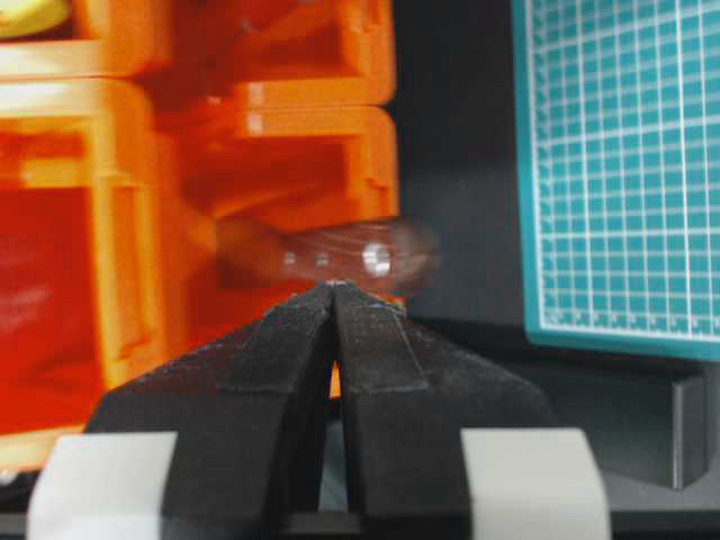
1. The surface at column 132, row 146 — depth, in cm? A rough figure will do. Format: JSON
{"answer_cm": 22}
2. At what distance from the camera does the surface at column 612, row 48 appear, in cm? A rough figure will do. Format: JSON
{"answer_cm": 36}
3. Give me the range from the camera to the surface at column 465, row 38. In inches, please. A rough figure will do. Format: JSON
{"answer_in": 17}
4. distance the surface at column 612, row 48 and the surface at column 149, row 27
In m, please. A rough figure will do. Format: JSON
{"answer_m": 0.24}
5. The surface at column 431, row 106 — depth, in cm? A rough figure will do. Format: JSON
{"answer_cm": 46}
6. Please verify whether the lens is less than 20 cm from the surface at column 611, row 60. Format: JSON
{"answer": false}
